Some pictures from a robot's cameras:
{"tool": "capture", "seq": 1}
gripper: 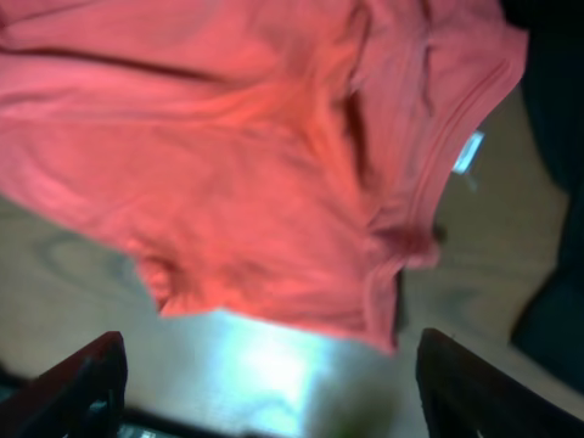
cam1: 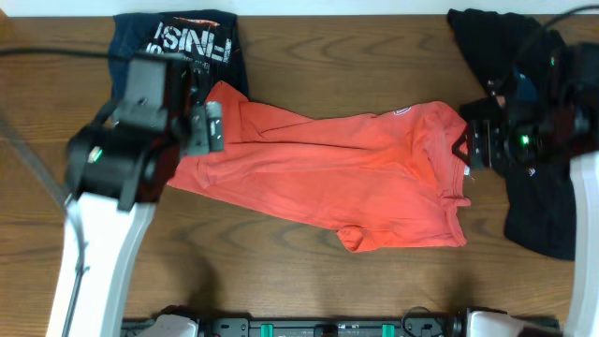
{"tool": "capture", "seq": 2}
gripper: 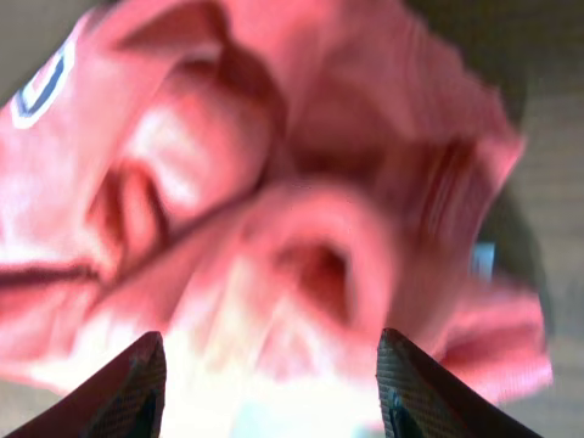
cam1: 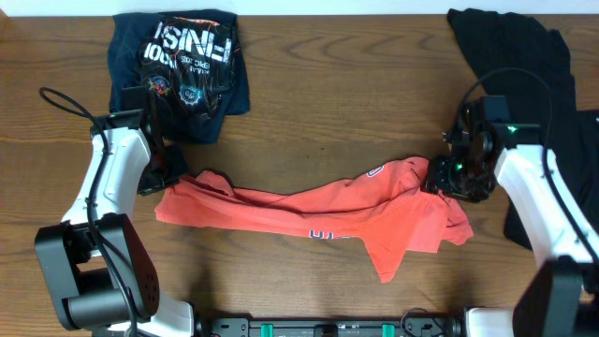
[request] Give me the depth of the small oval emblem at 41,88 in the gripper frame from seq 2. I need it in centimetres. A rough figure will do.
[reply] 16
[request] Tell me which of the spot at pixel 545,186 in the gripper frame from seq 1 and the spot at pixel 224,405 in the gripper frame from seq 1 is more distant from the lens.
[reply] spot at pixel 224,405 in the gripper frame from seq 1
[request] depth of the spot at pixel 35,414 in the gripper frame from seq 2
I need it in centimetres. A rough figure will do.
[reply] 28
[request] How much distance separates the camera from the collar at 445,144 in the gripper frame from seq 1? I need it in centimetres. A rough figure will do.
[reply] 34
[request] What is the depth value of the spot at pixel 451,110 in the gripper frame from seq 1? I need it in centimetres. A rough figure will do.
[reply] 33
